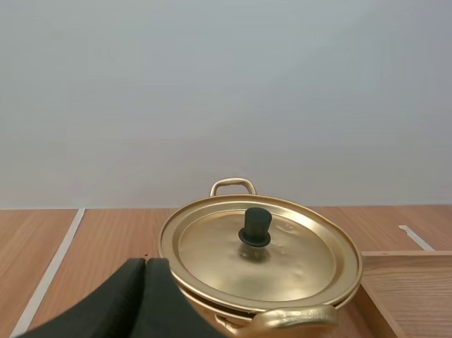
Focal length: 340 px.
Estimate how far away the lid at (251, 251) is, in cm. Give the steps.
Actual span ≈ 16.6 cm
Edges: (173, 214), (347, 296)
Span in the image = √((347 - 173)² + (296 - 214)²) = 192 px
Depth = focal length × actual span / span in the image = 340 × 16.6 / 192 = 29.4 cm
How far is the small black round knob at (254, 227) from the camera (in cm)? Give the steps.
Actual span ≈ 3.2 cm
Edges: (253, 246), (256, 207)
Span in the image = √((256 - 253)² + (246 - 207)²) = 39 px
Depth = focal length × actual span / span in the image = 340 × 3.2 / 39 = 27.9 cm
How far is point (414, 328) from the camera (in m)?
0.284
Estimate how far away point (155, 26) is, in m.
0.390
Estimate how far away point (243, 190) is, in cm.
48.9
